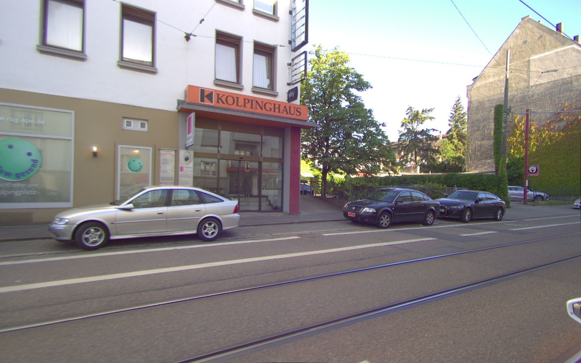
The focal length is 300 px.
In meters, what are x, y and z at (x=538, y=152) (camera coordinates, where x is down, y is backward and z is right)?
(-3.86, -38.39, 31.69)

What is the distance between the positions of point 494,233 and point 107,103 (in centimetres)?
1368

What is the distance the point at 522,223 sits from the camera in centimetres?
1340

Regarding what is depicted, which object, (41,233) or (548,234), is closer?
(41,233)

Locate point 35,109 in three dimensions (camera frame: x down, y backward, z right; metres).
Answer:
(-2.18, -9.11, -7.87)

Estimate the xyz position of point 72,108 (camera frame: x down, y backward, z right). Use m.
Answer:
(-2.32, -9.55, -7.07)

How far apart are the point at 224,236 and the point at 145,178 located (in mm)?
4328

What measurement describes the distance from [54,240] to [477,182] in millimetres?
26088

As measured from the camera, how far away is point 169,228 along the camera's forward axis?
24.6 ft

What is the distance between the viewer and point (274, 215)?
12.8 meters

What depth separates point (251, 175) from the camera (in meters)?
17.3

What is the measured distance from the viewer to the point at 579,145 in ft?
115

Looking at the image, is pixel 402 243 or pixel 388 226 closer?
pixel 402 243

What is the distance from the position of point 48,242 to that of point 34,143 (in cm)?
385

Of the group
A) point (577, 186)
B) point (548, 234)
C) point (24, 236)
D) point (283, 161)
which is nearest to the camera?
point (24, 236)

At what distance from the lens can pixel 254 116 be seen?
11918mm

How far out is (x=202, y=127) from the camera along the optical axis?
12.1 metres

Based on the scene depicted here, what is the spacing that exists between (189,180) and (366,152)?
31.9 ft

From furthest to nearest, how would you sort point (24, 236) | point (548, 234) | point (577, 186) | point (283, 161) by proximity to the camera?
point (577, 186) → point (283, 161) → point (548, 234) → point (24, 236)

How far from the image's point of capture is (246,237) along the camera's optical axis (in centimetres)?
865

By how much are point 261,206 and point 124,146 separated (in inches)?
263

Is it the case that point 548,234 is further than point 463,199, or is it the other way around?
point 463,199

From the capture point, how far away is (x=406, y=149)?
64.4m
